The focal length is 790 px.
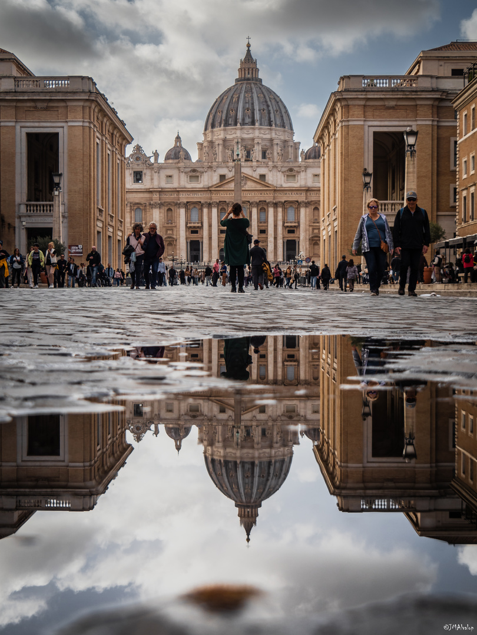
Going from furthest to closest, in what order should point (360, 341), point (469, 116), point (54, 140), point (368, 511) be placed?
point (54, 140), point (469, 116), point (360, 341), point (368, 511)

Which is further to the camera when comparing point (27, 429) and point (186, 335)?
point (186, 335)

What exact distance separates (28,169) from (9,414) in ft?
159

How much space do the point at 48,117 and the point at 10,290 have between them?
25.3 metres

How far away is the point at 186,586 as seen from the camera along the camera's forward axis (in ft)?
3.38

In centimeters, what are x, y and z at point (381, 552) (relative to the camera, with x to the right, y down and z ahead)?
(21, 34, 114)

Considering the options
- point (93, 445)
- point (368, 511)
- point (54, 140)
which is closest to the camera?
point (368, 511)

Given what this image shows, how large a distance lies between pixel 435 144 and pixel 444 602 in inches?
1853

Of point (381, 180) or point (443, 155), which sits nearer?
point (443, 155)

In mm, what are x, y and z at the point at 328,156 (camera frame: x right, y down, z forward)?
(6216, -11188, 54375)

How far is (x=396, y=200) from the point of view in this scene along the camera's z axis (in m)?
52.5

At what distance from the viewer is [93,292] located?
1959 centimetres

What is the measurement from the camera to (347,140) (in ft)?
147

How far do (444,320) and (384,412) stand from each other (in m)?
5.22

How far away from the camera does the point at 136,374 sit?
315cm

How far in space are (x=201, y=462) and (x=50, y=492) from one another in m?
0.35

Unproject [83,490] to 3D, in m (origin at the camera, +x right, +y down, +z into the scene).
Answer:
(-0.29, 0.32, 1.47)

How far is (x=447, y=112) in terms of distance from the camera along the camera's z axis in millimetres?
45719

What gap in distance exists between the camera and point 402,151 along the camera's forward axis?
52.5m

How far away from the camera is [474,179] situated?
120 feet

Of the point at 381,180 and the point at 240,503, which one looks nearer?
the point at 240,503

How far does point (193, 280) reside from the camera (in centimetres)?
6800

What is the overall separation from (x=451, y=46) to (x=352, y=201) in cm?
1301
